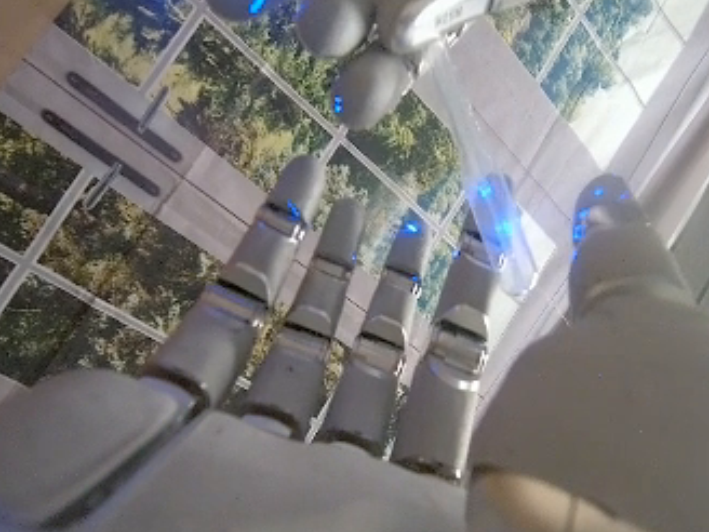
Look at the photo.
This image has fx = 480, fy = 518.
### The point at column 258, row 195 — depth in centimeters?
The camera is separated from the point at column 258, row 195 by 65.5 cm.

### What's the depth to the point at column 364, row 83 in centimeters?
The camera sees the point at column 364, row 83 at a depth of 13.0 cm.

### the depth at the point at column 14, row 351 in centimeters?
The camera depth at the point at column 14, row 351 is 59.5 cm.

